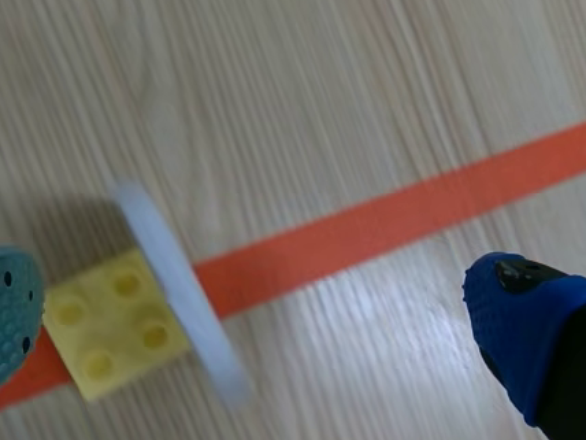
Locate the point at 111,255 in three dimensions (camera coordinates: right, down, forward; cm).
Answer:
(-5.7, 1.1, 17.1)

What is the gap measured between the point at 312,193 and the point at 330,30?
6.2 cm

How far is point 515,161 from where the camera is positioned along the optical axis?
222mm

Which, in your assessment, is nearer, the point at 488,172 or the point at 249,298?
the point at 249,298

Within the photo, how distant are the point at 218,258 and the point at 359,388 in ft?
0.226

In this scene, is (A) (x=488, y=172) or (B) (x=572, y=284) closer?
(B) (x=572, y=284)

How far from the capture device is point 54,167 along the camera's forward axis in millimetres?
169

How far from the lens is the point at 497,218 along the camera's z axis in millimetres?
216

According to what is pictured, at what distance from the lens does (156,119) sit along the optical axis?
181 mm

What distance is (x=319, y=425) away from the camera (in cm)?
18.3

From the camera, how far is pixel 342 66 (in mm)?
204

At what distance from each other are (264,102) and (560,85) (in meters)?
0.134

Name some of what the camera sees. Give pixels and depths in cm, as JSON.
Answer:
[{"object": "yellow brick", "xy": [119, 322], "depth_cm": 16.2}]

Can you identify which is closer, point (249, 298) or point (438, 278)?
point (249, 298)

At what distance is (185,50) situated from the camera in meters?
0.187

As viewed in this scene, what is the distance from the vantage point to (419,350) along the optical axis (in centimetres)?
19.8

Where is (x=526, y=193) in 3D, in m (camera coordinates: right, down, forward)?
(0.097, -0.011, 0.221)

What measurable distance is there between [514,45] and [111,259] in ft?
0.603
